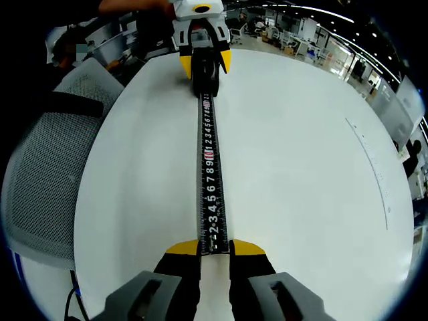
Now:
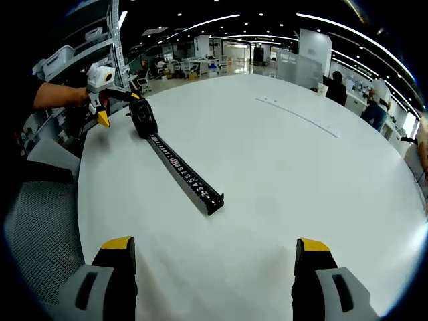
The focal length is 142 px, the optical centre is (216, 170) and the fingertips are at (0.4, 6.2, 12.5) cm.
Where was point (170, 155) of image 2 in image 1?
[210, 140]
